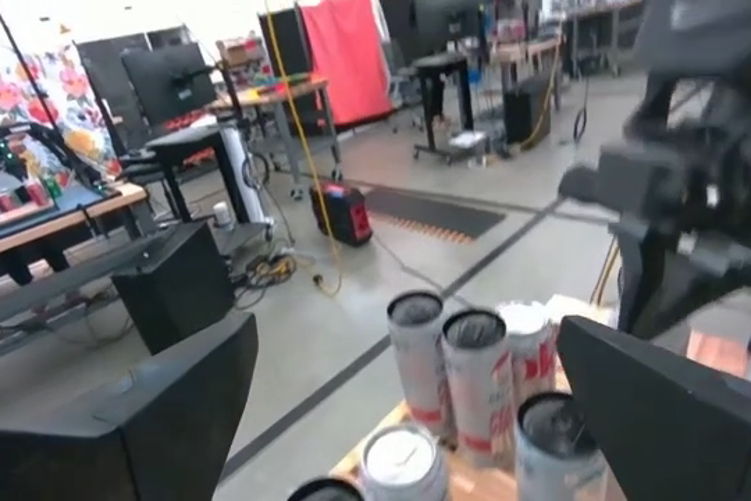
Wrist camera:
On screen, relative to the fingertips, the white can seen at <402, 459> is lower.
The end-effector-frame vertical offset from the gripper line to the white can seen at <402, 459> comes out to 7.5 inches down.
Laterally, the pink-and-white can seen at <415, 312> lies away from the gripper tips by 1.3 inches to the right.
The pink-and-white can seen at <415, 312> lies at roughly 16.6 inches from the camera.
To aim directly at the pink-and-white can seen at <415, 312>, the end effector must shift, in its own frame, down.
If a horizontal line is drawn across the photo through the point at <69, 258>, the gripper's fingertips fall below it.
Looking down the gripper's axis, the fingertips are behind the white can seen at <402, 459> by 6.0 inches.
